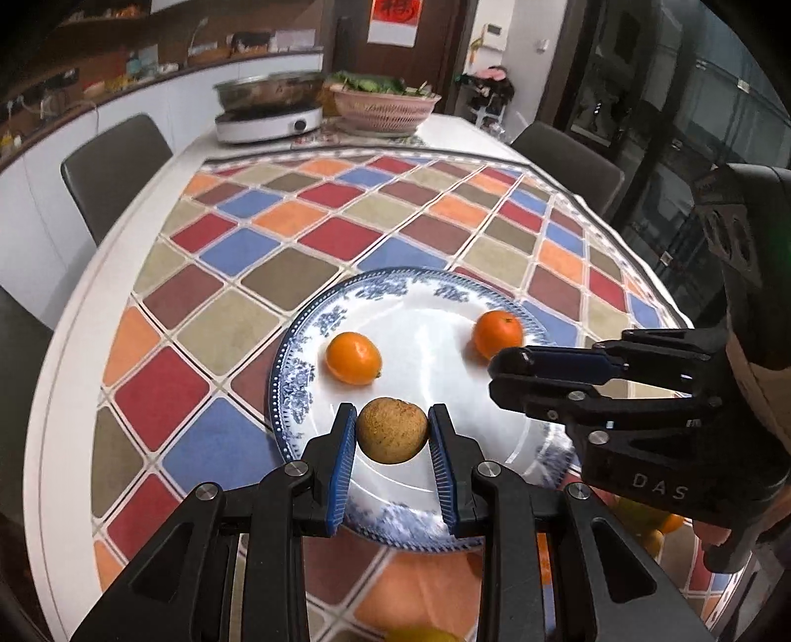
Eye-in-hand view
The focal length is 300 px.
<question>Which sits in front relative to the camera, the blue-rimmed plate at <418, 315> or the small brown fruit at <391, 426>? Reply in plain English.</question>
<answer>Between the blue-rimmed plate at <418, 315> and the small brown fruit at <391, 426>, the one that comes first in depth is the small brown fruit.</answer>
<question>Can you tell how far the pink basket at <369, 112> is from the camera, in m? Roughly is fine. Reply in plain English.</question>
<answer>The distance from the camera to the pink basket at <369, 112> is 0.49 metres.</answer>
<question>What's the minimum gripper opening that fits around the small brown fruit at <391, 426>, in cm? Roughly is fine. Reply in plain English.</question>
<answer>The physical width of the small brown fruit at <391, 426> comes out to 3 centimetres.</answer>
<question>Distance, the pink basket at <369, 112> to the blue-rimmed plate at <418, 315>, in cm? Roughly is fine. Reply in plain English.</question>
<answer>The vector from the pink basket at <369, 112> to the blue-rimmed plate at <418, 315> has a length of 51 centimetres.</answer>
